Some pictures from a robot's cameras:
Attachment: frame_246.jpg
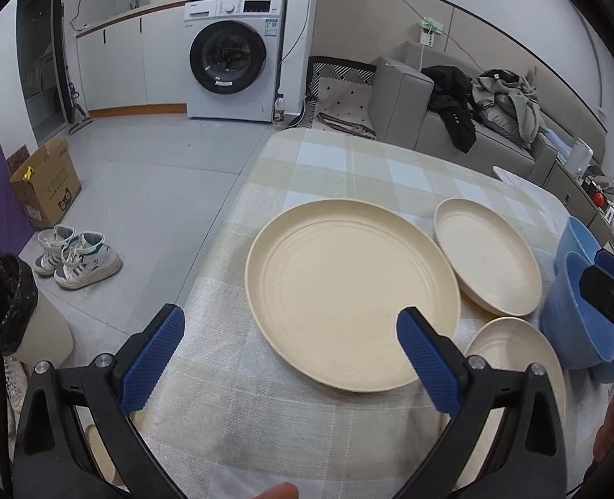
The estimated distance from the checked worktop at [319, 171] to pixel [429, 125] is 1.64 m.
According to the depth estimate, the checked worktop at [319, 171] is 0.44 m from the camera.
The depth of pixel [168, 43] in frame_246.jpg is 1.32 m.
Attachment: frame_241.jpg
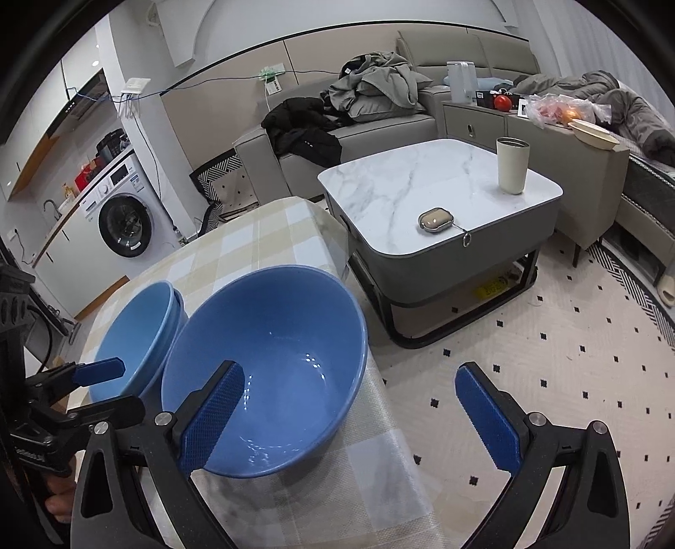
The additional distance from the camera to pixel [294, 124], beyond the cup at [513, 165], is 0.84 m.
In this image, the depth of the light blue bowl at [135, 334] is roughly 0.27 m.
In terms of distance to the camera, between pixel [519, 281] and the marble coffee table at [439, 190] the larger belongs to pixel [519, 281].
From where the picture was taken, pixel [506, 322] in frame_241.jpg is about 0.72 m away.
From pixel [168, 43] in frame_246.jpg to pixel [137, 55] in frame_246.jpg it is 0.35 m.
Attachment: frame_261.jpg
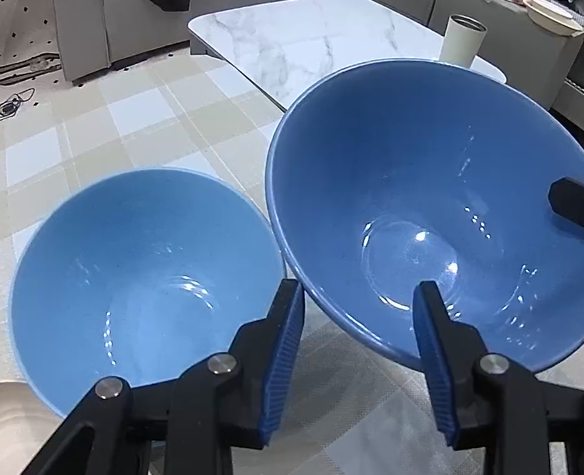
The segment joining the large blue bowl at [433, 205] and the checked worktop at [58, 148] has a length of 0.52 m.
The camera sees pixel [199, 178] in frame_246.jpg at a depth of 1.40 m.
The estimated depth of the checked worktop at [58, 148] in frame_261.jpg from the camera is 0.48 m.
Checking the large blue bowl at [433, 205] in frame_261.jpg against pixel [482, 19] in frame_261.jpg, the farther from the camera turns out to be pixel [482, 19] in frame_261.jpg.
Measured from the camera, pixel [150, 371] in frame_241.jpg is 0.17 m away.
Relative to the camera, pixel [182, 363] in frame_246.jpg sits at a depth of 0.20 m.
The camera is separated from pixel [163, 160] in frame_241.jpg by 1.29 m.
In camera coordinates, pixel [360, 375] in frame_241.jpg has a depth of 0.14 m.
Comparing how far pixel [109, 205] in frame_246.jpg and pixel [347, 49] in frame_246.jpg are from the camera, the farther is pixel [347, 49] in frame_246.jpg.
